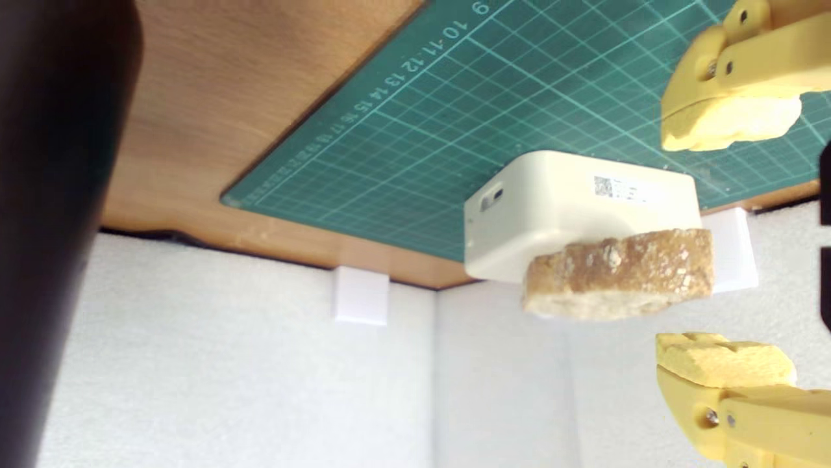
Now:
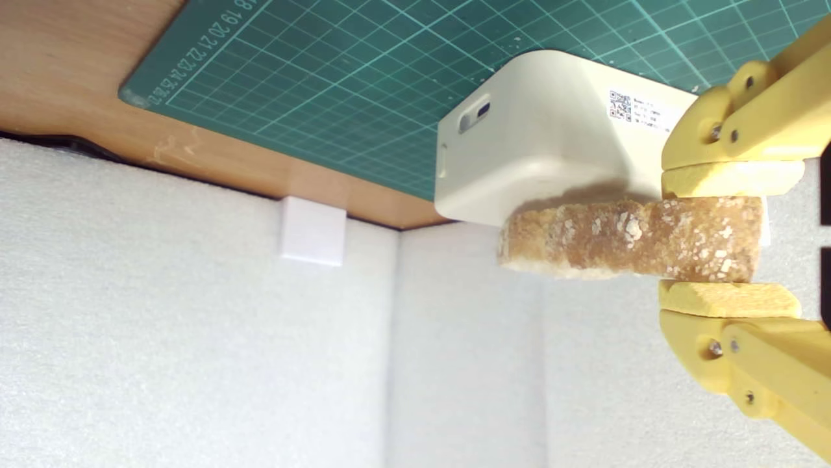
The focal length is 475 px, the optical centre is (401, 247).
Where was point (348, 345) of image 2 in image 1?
[396, 398]
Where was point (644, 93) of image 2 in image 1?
[622, 175]
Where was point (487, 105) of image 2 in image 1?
[500, 190]
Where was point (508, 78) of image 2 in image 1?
[514, 170]
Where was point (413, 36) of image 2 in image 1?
[441, 149]
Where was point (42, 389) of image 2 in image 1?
[145, 442]
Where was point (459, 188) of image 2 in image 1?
[484, 253]
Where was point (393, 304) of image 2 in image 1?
[434, 359]
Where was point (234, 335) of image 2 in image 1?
[298, 391]
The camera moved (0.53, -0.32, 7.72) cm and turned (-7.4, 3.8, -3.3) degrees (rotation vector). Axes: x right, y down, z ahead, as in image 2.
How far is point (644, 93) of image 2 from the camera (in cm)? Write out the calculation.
In image 1: (622, 175)
Lens distortion: small
Without the rotation = (622, 175) rotated by (7.4, -3.8, 3.3) degrees = (595, 126)
Shift in x = 595 − 644 = -49 px
Pixels from centre = 595 − 401 = 194 px
Depth = (focal length × move right − pixels from centre × move ahead) / shift = (475 × 0.53 − 194 × 7.72) / (-49) = (251.75 − 1497.68) / (-49) = -1245.93 / (-49) = 25.4 cm
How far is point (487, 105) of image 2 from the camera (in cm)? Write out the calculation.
In image 1: (500, 190)
Lens distortion: small
Without the rotation = (500, 190) rotated by (7.4, -3.8, 3.3) degrees = (474, 133)
Shift in y = 133 − 105 = 28 px
Pixels from centre = 133 − 247 = -114 px
Depth = (focal length × move down − pixels from centre × move ahead) / shift = (475 × (-0.32) − (-114) × 7.72) / 28 = (-152 − (-880.08)) / 28 = 728.08 / 28 = 26.0 cm
